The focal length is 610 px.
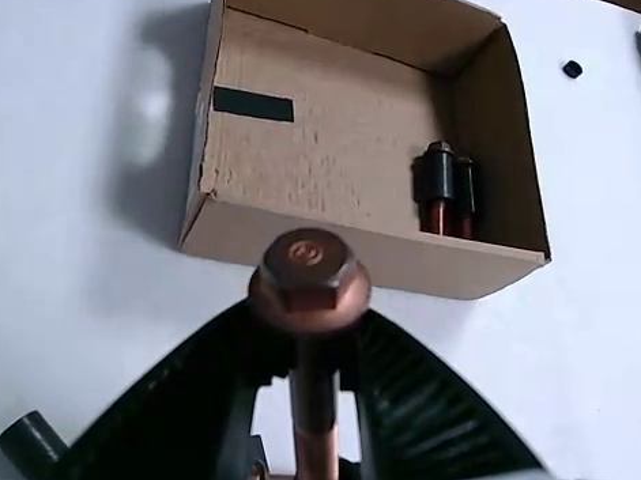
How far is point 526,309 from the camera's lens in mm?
390

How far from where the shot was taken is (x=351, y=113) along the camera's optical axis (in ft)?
1.341

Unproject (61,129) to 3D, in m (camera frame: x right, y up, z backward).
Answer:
(-0.136, 0.058, -0.327)

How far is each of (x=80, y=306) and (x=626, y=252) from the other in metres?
0.377

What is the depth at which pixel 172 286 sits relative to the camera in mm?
310

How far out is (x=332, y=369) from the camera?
0.407ft

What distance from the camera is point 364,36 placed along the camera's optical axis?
423 millimetres

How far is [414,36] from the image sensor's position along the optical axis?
16.63 inches

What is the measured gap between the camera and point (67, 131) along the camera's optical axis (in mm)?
328

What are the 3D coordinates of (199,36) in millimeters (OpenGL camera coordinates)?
(-77, 131, -393)

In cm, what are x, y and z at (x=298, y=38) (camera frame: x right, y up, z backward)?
(-1.5, 13.8, -41.9)

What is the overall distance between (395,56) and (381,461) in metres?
0.392

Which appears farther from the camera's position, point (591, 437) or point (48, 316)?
point (591, 437)

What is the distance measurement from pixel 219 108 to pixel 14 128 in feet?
0.365

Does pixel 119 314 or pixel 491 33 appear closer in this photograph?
pixel 119 314

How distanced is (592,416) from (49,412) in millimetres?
299

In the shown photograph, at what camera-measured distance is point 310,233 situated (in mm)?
124

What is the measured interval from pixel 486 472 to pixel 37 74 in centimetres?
33.2

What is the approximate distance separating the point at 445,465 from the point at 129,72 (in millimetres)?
329

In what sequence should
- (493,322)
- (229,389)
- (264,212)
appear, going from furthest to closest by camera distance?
(493,322) → (264,212) → (229,389)

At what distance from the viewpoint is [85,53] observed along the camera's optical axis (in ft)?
1.164

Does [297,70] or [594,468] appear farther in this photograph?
[297,70]

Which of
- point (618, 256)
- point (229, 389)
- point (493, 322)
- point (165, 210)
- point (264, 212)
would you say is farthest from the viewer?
point (618, 256)
